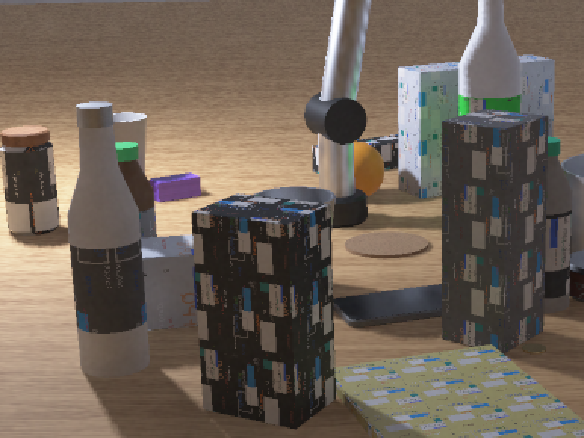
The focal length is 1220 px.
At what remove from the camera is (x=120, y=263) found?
1.029 metres

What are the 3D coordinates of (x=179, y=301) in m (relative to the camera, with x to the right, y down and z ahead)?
(-0.106, 0.078, 1.155)

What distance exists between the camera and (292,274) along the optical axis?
2.965 ft

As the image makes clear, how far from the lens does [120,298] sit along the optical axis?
3.400ft

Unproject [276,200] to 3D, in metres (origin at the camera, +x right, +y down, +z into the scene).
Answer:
(-0.012, -0.015, 0.960)

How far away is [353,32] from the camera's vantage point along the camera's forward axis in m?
1.437

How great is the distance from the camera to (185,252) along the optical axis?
3.776 feet

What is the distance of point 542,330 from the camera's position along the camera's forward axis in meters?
1.112

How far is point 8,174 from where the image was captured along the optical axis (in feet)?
4.840

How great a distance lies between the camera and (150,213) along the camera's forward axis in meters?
1.230

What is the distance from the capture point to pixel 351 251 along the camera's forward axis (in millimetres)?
1374
